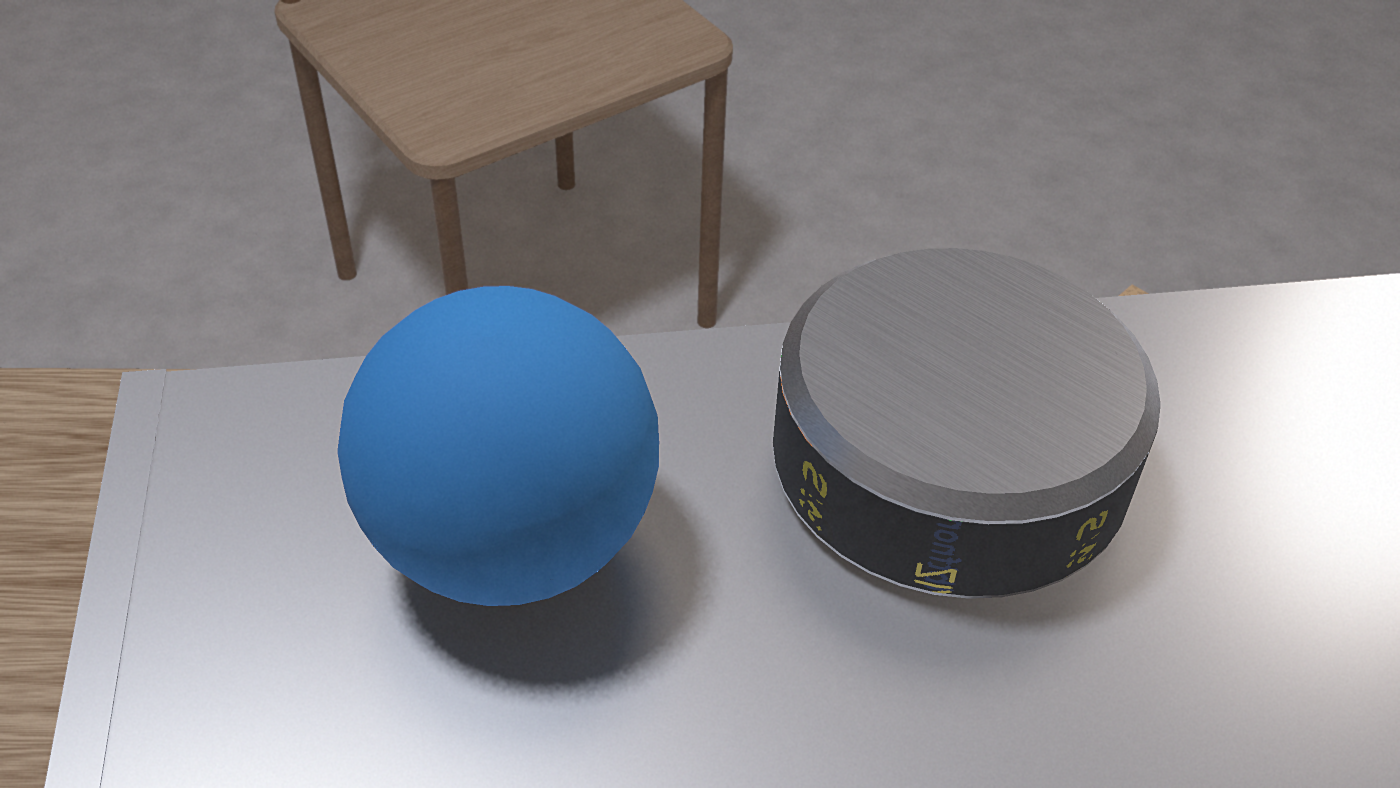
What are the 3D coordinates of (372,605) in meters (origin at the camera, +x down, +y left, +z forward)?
(0.046, 0.072, 0.316)

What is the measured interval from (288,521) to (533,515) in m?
0.08

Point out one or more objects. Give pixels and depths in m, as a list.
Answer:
- ball (498, 446): 0.272 m

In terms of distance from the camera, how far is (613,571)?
32.4cm

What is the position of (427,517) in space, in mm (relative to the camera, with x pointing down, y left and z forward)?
(23, 52, 276)

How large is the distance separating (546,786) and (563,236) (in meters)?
1.96

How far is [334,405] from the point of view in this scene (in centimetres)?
35.7

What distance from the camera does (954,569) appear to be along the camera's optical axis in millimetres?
310

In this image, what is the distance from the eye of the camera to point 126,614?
1.025 feet

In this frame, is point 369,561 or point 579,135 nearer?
point 369,561

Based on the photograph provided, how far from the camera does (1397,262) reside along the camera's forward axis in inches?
87.23

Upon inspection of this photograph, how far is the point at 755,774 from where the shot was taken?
291mm

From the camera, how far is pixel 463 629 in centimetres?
31.3

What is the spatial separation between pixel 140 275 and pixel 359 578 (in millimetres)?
1963

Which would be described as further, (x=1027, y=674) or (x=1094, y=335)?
(x=1094, y=335)

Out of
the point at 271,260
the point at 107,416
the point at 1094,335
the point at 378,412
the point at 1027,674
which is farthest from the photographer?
the point at 271,260

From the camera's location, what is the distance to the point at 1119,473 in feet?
1.00

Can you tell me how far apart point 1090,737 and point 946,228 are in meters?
2.00
